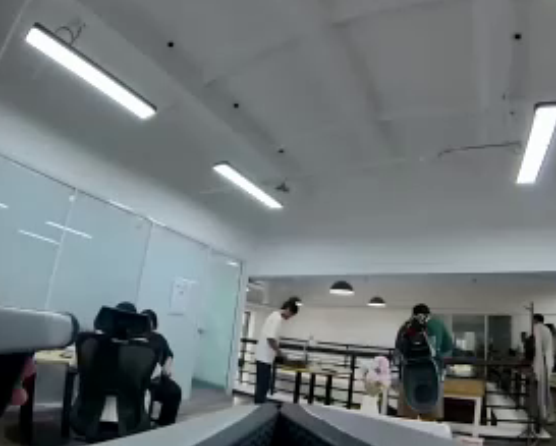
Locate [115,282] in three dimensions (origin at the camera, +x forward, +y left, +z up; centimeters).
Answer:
(332.2, 191.0, -67.3)

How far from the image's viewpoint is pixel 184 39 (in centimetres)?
270.2

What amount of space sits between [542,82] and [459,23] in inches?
41.64

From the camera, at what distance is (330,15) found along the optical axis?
7.730 ft

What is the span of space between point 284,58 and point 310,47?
0.29 metres

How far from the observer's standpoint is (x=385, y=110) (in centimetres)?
334.0

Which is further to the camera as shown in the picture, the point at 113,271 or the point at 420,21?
the point at 113,271

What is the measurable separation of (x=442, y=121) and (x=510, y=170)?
133.4cm

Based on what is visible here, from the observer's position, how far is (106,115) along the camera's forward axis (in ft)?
11.26

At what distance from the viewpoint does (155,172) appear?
406.3cm

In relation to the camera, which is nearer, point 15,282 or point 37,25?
point 37,25

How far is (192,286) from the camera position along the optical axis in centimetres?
424.3

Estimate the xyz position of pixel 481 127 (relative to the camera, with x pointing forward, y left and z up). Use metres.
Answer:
(3.158, -2.370, 1.150)

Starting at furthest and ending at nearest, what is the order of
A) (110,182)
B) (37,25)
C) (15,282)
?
(110,182) > (15,282) > (37,25)

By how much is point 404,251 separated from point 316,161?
1.82 m

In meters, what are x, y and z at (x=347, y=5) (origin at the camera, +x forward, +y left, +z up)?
(2.237, -0.560, 1.803)

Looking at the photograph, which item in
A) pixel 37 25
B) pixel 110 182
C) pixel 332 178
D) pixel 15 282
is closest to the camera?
pixel 37 25

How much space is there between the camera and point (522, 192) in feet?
11.23

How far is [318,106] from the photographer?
135.49 inches

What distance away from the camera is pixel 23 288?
249.3cm

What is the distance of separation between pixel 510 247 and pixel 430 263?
1055mm

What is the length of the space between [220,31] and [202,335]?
12.559 feet
